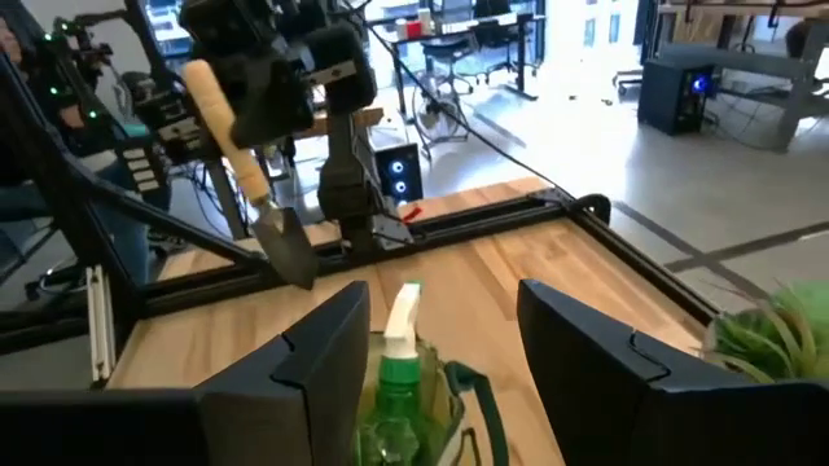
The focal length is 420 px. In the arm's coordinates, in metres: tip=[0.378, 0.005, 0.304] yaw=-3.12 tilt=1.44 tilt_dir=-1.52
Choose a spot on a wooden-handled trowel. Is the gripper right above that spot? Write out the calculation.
Wooden-handled trowel: at (248, 170)
Going straight down, the gripper lands: below the picture
Error right in the picture ≈ -0.123 m
Error up in the picture ≈ 0.175 m
Picture right, in the arm's axes = (cos(yaw), sin(yaw)) = (cos(-3.12), sin(-3.12)) = (-1.000, -0.022)
Picture up, in the arm's axes = (-sin(yaw), cos(yaw)) = (0.022, -1.000)
Move = error right · picture right + error up · picture up = -0.123 · (-1.000, -0.022) + 0.175 · (0.022, -1.000) = (0.127, -0.172) m
Goal = tip + move = (0.378, 0.005) + (0.127, -0.172) = (0.505, -0.167) m
Length of the move = √(0.127² + (-0.172)²) = 0.214 m
Lined up (within 0.02 m)? 0.214 ≥ 0.02, so no
